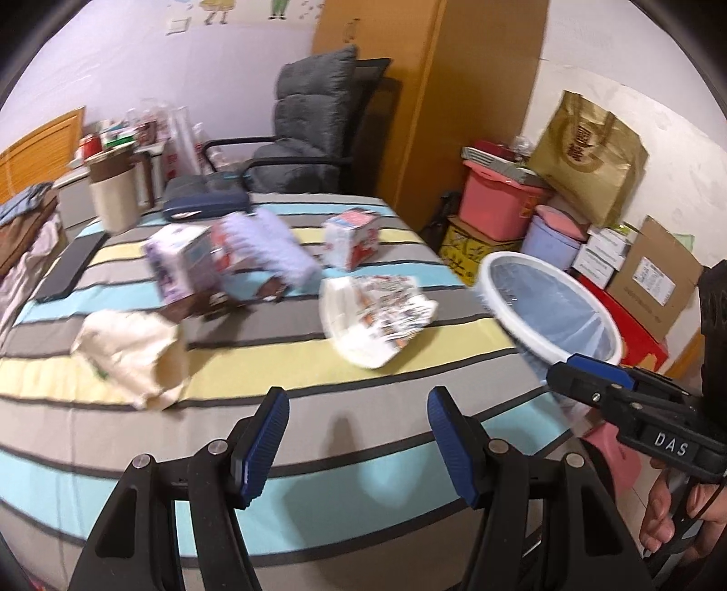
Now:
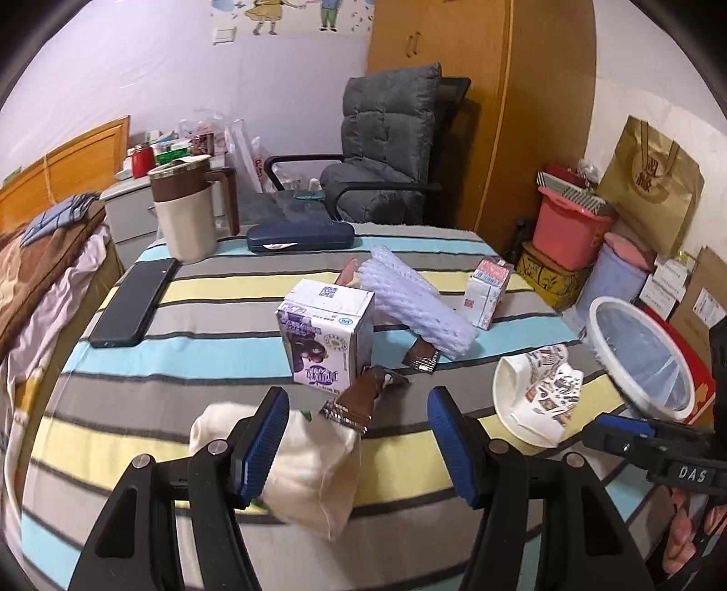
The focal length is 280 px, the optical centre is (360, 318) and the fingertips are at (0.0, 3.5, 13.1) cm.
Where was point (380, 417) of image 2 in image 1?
[218, 334]
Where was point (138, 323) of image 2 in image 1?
[69, 280]
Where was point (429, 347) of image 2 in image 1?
[276, 281]
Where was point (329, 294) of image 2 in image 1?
[178, 232]
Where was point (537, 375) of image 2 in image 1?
[370, 299]
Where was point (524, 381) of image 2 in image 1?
[347, 302]
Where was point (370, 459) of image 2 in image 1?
[202, 364]
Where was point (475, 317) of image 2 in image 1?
[336, 259]
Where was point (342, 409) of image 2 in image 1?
[168, 309]
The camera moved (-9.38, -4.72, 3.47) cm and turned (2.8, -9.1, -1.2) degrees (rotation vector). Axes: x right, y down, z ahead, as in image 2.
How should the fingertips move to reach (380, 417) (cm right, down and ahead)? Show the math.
Match in image 1: (218, 334)
Lens distortion: too large to triangulate
Depth ≈ 18.5 cm
Right of the camera ≈ 1.3 cm
Down from the camera ≈ 6.8 cm
From the fingertips = (right, down, depth) − fingertips = (1.3, 6.8, 18.5) − (0.0, 3.5, 13.1) = (1.3, 3.3, 5.4) cm
Would closing now pinch that exact spot? no
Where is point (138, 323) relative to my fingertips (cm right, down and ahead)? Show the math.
Match in image 1: (69, 280)
Lens distortion: too large to triangulate
Depth ≈ 21.6 cm
Right of the camera ≈ -22.4 cm
Down from the camera ≈ 0.5 cm
From the fingertips = (right, down, depth) − fingertips = (-22.4, 0.5, 21.6) − (0.0, 3.5, 13.1) = (-22.4, -3.0, 8.5) cm
Would closing now pinch that exact spot? no
